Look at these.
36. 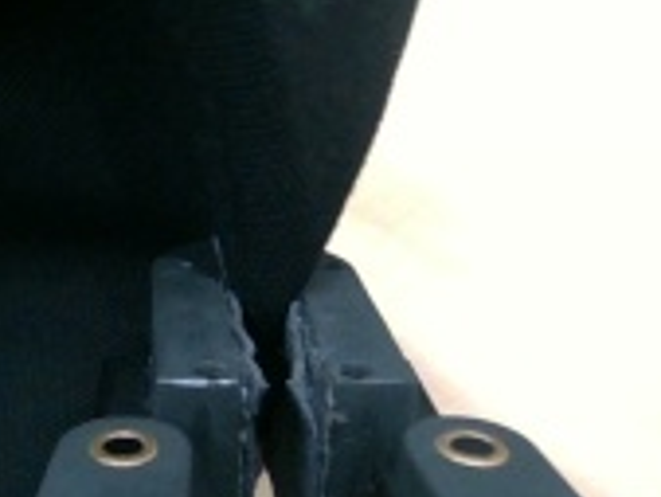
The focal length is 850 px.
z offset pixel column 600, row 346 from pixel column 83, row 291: 12.0 centimetres.
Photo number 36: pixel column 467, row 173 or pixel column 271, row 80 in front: Pixel column 271, row 80.
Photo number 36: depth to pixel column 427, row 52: 34.8 centimetres.
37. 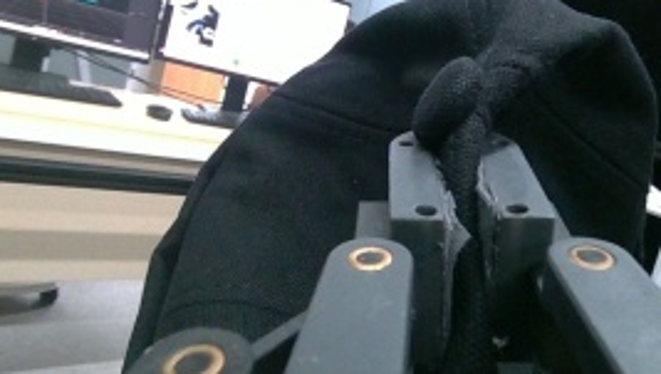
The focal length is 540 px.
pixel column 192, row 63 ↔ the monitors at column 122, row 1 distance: 26.0 centimetres.
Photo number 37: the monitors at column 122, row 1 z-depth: 158.5 centimetres.
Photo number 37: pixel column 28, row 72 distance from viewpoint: 160.5 centimetres.
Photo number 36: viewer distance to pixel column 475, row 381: 22.8 centimetres.
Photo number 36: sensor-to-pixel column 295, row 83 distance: 9.1 centimetres.
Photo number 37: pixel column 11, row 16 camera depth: 149.7 centimetres.
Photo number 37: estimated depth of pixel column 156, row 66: 195.0 centimetres.
